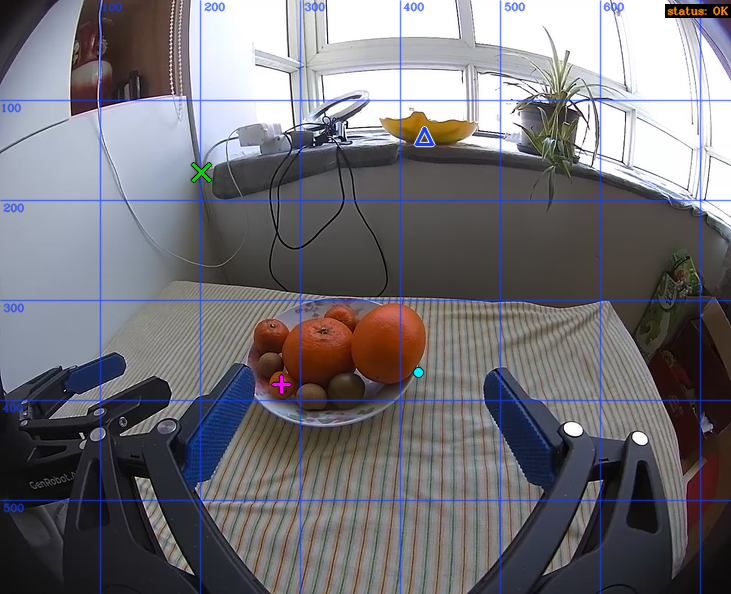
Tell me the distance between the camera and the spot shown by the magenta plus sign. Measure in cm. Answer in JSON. {"result_cm": 22.9}
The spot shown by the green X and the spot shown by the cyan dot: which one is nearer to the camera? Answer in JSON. {"result": "spot shown by the cyan dot"}
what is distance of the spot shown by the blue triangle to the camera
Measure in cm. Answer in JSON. {"result_cm": 43.3}
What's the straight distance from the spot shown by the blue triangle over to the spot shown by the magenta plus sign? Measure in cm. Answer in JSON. {"result_cm": 43.9}
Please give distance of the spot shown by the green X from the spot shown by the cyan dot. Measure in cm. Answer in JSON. {"result_cm": 61.5}
